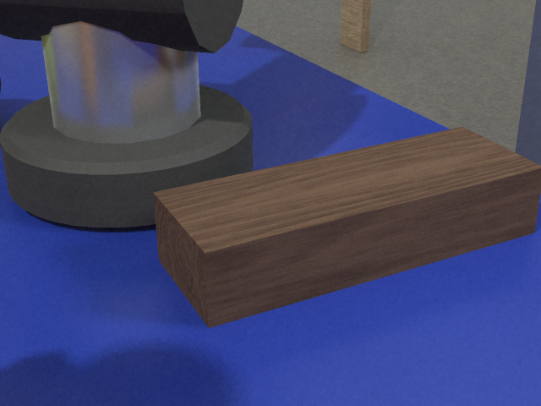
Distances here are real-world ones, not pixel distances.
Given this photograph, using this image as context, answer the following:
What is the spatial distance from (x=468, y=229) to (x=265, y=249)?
100 millimetres

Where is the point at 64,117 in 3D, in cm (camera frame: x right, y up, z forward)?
(-9.9, 4.1, 38.2)

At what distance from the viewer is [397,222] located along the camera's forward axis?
12.84 inches

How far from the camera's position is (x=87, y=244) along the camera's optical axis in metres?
0.363

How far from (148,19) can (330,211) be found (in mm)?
115

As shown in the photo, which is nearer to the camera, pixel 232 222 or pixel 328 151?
pixel 232 222

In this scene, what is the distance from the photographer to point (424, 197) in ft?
1.074

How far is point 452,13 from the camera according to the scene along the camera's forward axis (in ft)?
13.200

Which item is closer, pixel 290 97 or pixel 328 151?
pixel 328 151

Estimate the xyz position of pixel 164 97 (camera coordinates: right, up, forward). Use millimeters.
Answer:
(-50, 50, 377)

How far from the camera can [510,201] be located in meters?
0.352

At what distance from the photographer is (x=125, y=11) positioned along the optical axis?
0.339m

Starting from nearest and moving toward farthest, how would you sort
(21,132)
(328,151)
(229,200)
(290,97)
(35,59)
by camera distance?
(229,200), (21,132), (328,151), (290,97), (35,59)

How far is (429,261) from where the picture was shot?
344 millimetres

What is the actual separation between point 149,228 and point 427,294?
134mm

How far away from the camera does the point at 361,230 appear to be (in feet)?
1.046

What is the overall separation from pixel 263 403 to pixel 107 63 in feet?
0.582

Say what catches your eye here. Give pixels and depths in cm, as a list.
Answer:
- block (341, 220): 31.2 cm
